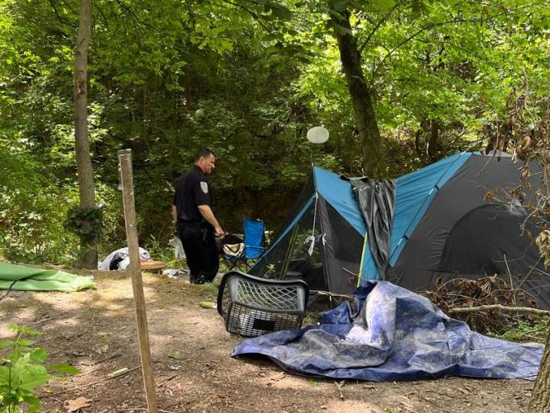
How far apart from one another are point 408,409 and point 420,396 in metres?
0.25

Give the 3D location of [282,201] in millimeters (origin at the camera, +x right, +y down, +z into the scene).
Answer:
(203, -121, 12916)

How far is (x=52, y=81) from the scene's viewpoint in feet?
35.1

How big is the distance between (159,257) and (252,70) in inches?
219

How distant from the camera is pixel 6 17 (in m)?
7.76

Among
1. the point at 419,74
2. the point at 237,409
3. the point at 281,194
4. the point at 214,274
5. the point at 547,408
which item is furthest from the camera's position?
the point at 281,194

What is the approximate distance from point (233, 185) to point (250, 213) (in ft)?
3.58

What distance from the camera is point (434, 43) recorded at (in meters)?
7.84

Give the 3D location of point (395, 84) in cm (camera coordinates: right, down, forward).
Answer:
(216, -218, 873)

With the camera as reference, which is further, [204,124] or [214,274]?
[204,124]

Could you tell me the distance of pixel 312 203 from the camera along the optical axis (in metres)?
5.40

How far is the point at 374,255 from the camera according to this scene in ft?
17.2

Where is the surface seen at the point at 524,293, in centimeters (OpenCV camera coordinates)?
(251, 88, 476)

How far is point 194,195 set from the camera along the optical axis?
18.2 ft

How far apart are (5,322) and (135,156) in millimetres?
8452

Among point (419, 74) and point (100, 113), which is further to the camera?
point (100, 113)

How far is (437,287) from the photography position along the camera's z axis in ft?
16.0

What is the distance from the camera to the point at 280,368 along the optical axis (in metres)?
3.27

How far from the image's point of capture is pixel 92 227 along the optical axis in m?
5.77

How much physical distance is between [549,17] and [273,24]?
508cm

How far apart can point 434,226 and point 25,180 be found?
5596 mm

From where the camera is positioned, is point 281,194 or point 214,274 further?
point 281,194

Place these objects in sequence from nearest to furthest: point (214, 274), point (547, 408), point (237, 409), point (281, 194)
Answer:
point (547, 408)
point (237, 409)
point (214, 274)
point (281, 194)
